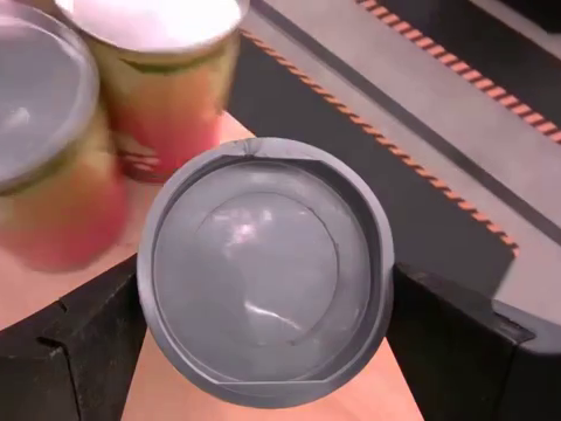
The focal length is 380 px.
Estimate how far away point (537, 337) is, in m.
0.061
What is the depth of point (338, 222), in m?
0.102
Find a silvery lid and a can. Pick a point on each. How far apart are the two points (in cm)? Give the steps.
Silvery lid: pixel (143, 25), depth ~ 13.3 cm
Can: pixel (161, 41), depth ~ 12.9 cm
Gap across the image ~ 1.1 cm
Depth gap = 13.3 - 12.9 = 0.4 cm
Distance = sqrt(gap across the image**2 + depth gap**2) = sqrt(1.1**2 + 0.4**2) = 1.2 cm
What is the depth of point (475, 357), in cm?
6.8
